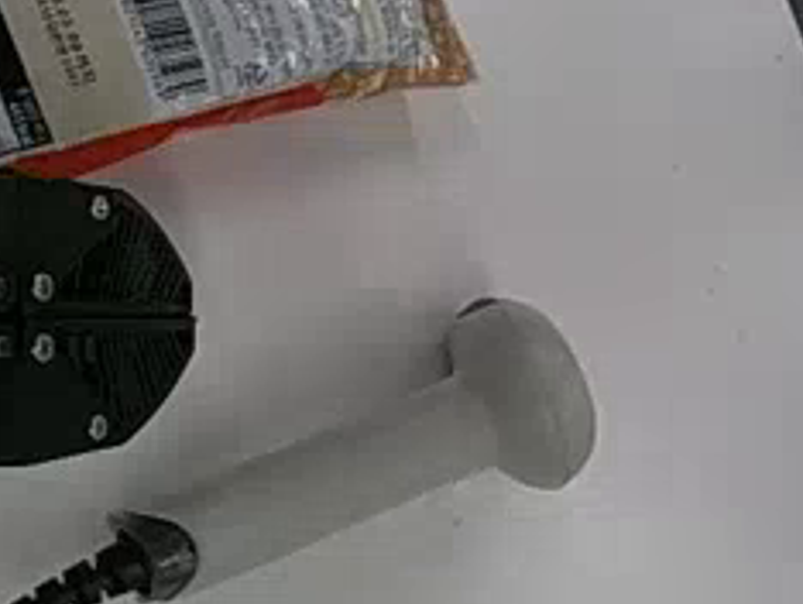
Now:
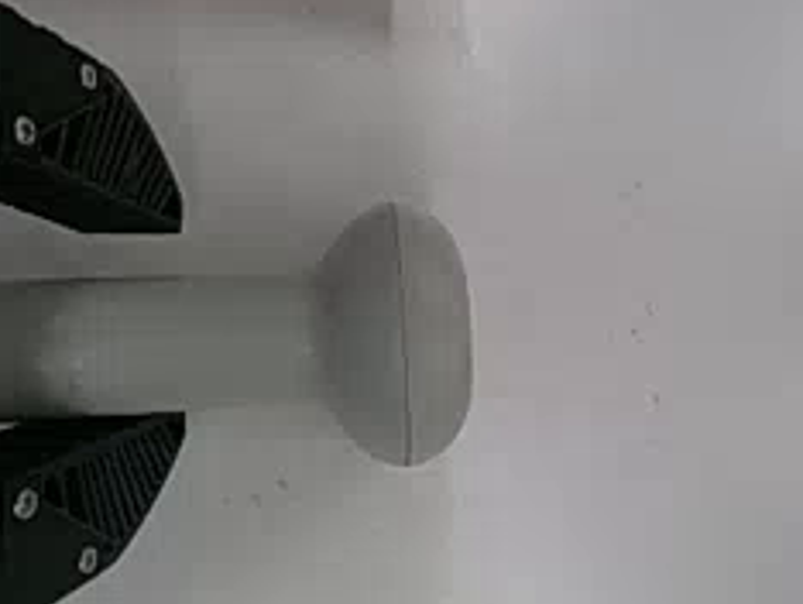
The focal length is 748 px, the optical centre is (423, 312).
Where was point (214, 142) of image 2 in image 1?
[333, 295]
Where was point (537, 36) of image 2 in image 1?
[526, 113]
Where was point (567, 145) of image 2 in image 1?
[574, 192]
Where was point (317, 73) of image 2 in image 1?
[384, 212]
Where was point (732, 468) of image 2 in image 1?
[768, 400]
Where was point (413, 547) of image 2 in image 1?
[558, 544]
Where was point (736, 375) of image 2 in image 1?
[750, 325]
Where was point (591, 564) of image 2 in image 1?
[686, 512]
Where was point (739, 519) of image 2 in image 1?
[784, 438]
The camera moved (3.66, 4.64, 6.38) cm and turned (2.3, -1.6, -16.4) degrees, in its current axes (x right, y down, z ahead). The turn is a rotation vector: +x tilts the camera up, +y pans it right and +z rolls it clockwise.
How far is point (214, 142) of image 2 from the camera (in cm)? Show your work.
In image 1: (333, 295)
Lens distortion: small
Corrected for the turn = (333, 295) rotated by (-2.3, 1.6, 16.4) degrees = (358, 303)
Disparity in y = 303 - 142 = 161 px
Pixels from centre = 303 - 312 = -9 px
Depth = (focal length · move down - pixels from centre · move ahead) / disparity = (748 · 4.64 - (-9) · 6.38) / 161 = (3470.72 - (-57.42)) / 161 = 3528.14 / 161 = 21.9 cm
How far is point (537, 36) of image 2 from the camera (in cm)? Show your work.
In image 1: (526, 113)
Lens distortion: small
Corrected for the turn = (526, 113) rotated by (-2.3, 1.6, 16.4) degrees = (594, 183)
Disparity in y = 183 - 36 = 147 px
Pixels from centre = 183 - 312 = -129 px
Depth = (focal length · move down - pixels from centre · move ahead) / disparity = (748 · 4.64 - (-129) · 6.38) / 147 = (3470.72 - (-823.02)) / 147 = 4293.74 / 147 = 29.2 cm
